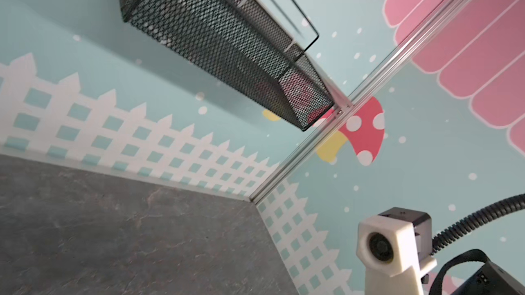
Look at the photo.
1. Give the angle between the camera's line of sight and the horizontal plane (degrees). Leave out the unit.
17
